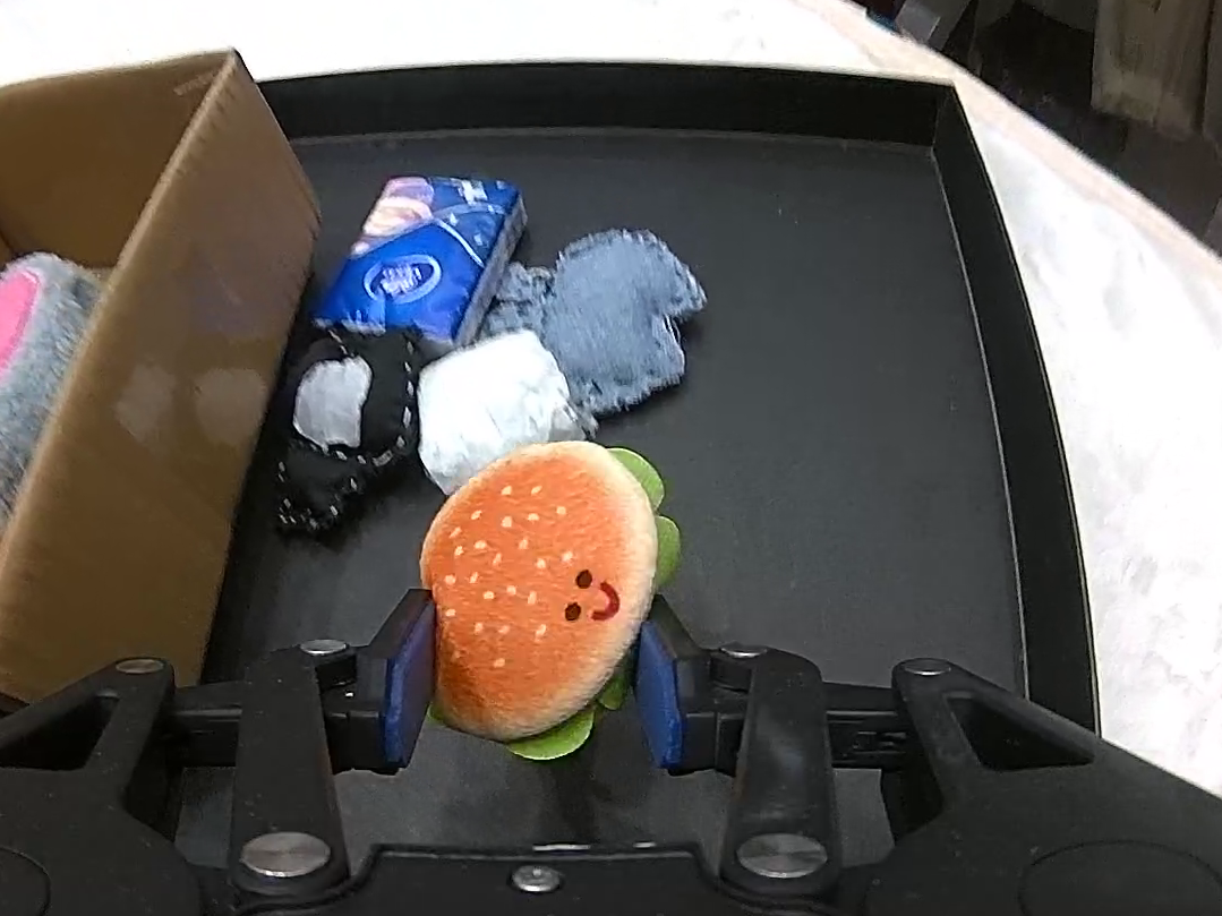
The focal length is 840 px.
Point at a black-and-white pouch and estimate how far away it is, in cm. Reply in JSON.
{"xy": [340, 433], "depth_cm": 22.7}
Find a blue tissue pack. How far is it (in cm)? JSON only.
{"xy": [430, 263], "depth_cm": 25.0}
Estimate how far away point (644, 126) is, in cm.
30.2
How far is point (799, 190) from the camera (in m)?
0.278
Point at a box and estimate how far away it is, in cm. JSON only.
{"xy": [153, 455], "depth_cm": 18.2}
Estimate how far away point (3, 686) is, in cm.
13.0
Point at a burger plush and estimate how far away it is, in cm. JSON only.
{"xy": [544, 585], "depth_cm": 12.5}
